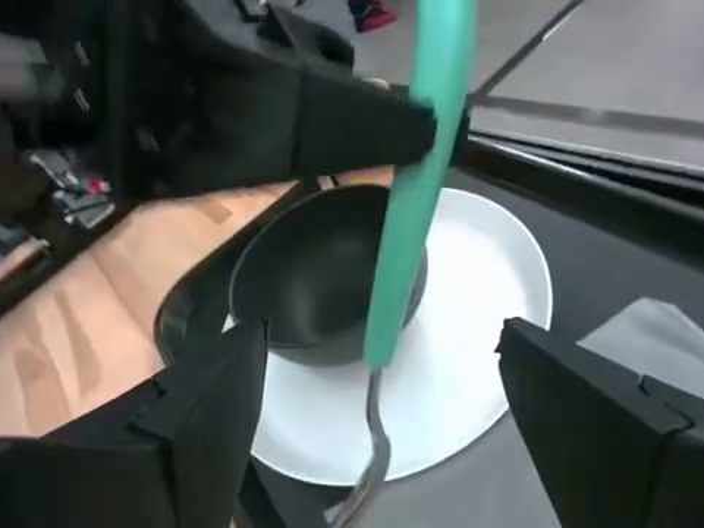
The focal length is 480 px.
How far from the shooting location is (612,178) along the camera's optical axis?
1.239ft

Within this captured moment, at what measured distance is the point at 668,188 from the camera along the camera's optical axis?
350mm

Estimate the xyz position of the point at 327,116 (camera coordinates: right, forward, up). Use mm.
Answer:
(-5, 107, 33)

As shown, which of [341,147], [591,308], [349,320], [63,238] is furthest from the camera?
[63,238]

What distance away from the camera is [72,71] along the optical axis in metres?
0.10

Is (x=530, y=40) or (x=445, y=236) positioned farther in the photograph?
(x=530, y=40)

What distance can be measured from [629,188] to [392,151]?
309 mm

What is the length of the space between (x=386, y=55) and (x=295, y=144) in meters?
2.94

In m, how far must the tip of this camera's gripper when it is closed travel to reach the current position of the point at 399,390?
0.23

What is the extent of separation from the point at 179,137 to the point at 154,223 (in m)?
0.58

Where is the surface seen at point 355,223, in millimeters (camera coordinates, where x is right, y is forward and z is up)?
(3, 388, 33)

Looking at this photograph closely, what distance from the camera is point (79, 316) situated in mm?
572

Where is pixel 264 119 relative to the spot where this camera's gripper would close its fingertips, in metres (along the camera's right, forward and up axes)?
(-0.030, 0.000, 0.051)

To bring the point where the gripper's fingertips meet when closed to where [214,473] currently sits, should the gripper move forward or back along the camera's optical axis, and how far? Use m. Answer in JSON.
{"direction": "back", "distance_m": 0.036}

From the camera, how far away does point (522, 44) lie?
2283mm

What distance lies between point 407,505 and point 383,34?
3160mm

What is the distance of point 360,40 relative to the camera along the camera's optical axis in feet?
10.17

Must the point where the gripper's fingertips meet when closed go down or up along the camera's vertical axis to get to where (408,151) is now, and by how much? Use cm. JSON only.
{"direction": "up", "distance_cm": 4.3}

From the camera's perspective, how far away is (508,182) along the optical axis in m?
0.43

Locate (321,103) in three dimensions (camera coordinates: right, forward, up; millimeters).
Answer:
(-7, 106, 36)

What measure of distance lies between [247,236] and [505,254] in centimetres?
27.2

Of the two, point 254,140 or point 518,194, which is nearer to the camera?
point 254,140

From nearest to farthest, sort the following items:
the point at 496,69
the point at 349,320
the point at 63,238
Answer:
the point at 349,320 → the point at 63,238 → the point at 496,69

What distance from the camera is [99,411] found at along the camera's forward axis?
64 mm

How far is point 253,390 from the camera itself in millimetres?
92

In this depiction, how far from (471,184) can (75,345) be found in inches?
18.22

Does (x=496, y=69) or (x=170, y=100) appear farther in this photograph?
(x=496, y=69)
